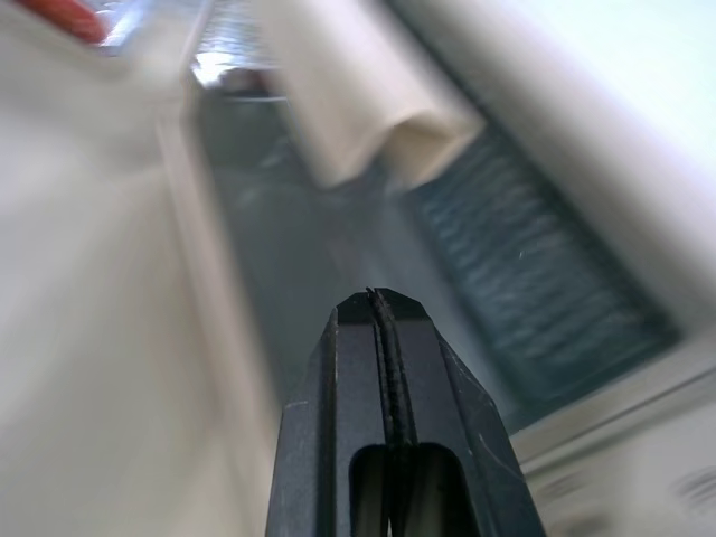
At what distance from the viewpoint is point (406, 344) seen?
0.07m

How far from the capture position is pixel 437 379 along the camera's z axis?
0.07m

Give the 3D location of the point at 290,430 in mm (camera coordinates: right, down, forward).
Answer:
(-9, 23, 62)

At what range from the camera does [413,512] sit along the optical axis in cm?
6.0

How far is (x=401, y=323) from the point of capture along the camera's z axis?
0.07 m

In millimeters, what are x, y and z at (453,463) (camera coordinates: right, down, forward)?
(13, 25, 57)

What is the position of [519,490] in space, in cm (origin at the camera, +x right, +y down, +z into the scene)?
(2.1, 2.8, 5.6)

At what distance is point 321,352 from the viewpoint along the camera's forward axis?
0.07 metres

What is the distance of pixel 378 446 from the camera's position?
0.06 m

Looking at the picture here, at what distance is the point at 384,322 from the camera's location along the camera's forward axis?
73mm

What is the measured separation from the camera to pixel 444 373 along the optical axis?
2.65 inches

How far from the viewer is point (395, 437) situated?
0.205 feet
